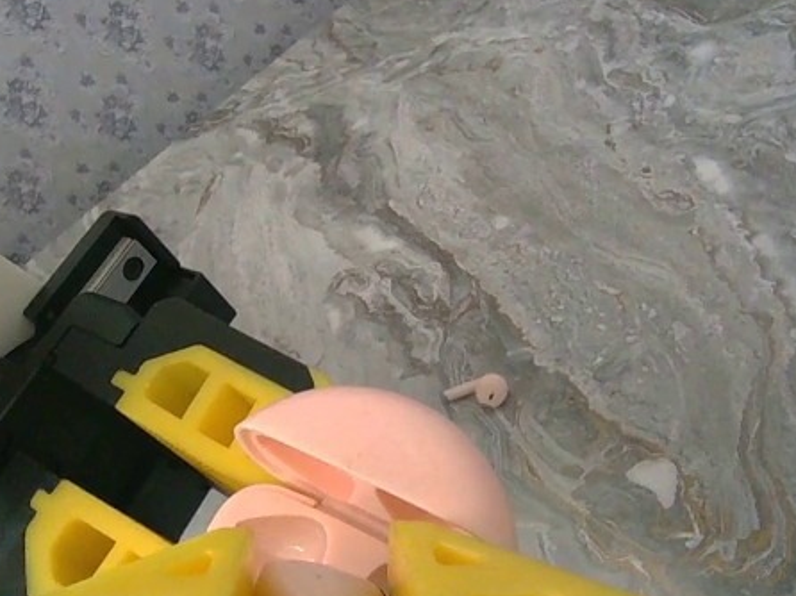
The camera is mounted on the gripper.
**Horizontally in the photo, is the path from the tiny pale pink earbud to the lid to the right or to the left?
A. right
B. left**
B

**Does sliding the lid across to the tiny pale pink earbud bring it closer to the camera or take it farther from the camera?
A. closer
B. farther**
B

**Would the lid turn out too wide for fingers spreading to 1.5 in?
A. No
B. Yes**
A

